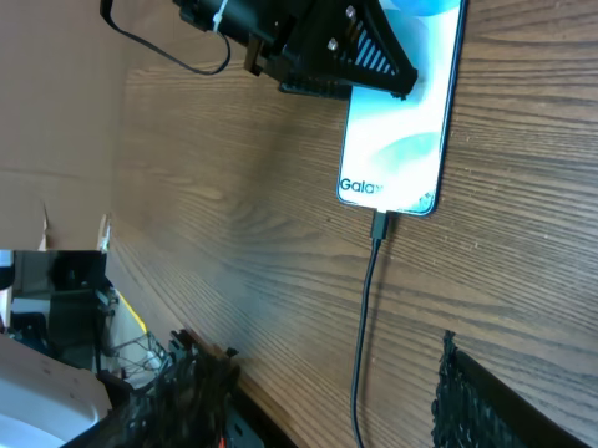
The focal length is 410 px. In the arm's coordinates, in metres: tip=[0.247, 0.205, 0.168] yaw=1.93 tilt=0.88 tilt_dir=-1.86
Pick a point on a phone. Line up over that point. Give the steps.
Phone: at (398, 128)
Going straight down, the gripper lands at: (562, 299)
Gap right in the image ~ -0.105 m
Gap up in the image ~ 0.115 m
Image right, in the arm's axes = (cos(yaw), sin(yaw)) = (cos(1.93), sin(1.93)) = (-0.352, 0.936)
Image up, in the arm's axes = (-sin(yaw), cos(yaw)) = (-0.936, -0.352)
Move = gap right * image right + gap up * image up = -0.105 * (-0.352, 0.936) + 0.115 * (-0.936, -0.352) = (-0.071, -0.139) m
New position = tip + move = (0.247, 0.205) + (-0.071, -0.139) = (0.176, 0.066) m
Distance to move = sqrt((-0.071)**2 + (-0.139)**2) = 0.156 m
Already lined up (within 0.02 m)? 0.156 >= 0.02, so no
